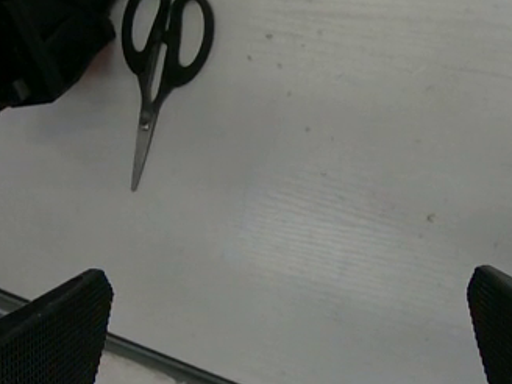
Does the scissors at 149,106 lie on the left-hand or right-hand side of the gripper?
Left
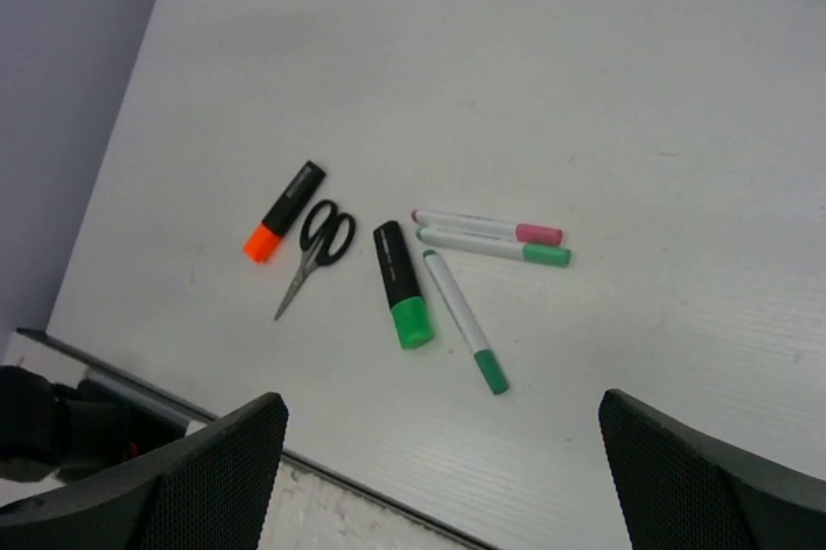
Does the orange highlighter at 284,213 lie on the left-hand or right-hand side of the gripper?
Left
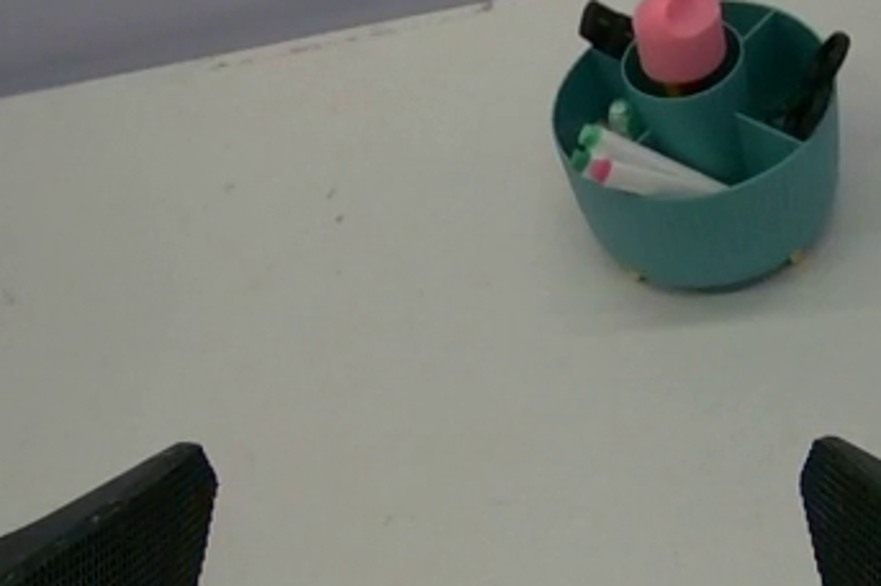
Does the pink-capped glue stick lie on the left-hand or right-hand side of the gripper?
Right
